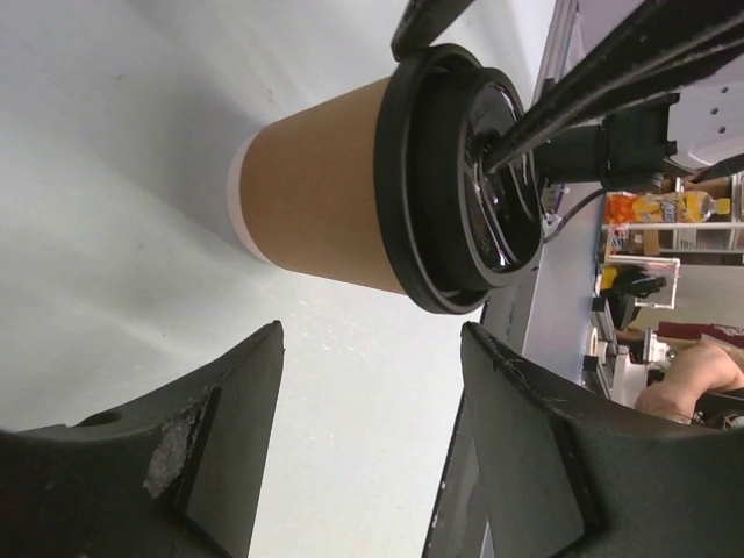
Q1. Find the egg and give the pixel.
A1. Not in the image

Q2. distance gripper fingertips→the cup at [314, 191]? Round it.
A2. Approx. 0.05m

